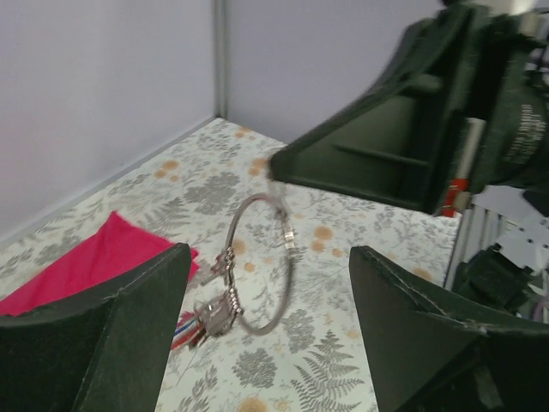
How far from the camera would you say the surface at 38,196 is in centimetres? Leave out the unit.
64.2
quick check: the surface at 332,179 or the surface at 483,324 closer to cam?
surface at 483,324
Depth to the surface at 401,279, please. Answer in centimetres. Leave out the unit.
10.1
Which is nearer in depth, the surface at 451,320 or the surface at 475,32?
surface at 451,320
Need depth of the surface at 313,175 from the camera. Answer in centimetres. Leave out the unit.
17.1
